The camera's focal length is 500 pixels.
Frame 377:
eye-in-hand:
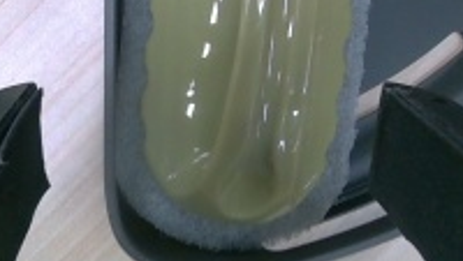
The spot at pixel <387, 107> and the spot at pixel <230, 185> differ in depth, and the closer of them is the spot at pixel <387, 107>.
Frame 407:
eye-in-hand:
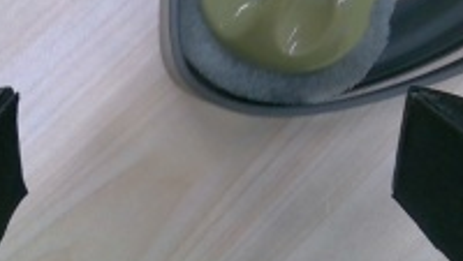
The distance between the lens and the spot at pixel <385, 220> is 219 millimetres.
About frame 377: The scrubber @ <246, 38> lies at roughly 141 millimetres from the camera.
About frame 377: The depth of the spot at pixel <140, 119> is 155 millimetres.
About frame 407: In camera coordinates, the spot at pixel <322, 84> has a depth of 177 millimetres.
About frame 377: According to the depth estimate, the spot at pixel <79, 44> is 175 millimetres from the camera.
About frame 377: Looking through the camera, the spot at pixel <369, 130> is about 199 millimetres away.
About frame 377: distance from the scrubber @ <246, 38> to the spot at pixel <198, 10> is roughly 17 millimetres
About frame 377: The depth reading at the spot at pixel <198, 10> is 144 millimetres.
